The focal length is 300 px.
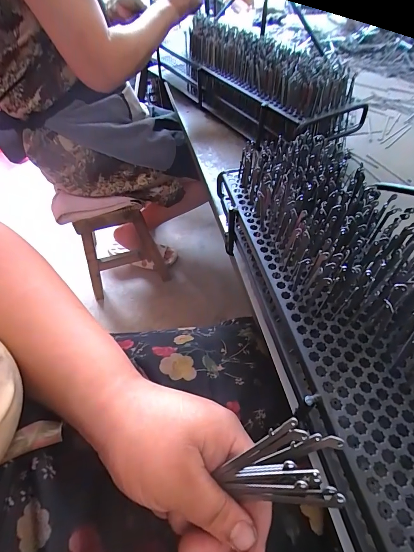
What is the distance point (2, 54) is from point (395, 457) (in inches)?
30.68

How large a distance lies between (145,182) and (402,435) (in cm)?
72.4

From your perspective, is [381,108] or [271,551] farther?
[381,108]

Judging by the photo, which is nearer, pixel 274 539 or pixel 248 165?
pixel 274 539

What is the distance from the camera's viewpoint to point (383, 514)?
0.568ft

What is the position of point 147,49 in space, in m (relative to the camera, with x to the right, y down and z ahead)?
(-0.123, -0.471, 0.632)

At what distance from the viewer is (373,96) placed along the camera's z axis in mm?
733

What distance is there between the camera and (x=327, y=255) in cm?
24.8

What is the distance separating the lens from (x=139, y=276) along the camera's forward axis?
104.7 centimetres

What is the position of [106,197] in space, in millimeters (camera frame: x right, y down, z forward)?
(-252, -195, 762)

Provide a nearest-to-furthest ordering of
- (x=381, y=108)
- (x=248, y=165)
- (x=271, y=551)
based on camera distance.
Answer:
(x=271, y=551) < (x=248, y=165) < (x=381, y=108)

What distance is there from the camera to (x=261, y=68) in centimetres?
53.5

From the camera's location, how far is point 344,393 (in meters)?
0.217

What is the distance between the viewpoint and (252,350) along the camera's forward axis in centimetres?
37.0

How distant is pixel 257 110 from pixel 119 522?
0.591 metres

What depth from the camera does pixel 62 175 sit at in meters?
0.710

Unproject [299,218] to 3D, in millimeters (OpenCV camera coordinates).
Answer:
(87, -54, 284)

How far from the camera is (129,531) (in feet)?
0.626

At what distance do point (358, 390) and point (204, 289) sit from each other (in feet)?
2.675

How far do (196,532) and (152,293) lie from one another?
2.944ft

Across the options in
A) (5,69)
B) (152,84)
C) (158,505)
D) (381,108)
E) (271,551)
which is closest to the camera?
(158,505)

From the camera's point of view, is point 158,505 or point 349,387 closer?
point 158,505

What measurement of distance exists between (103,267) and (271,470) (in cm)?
85.4
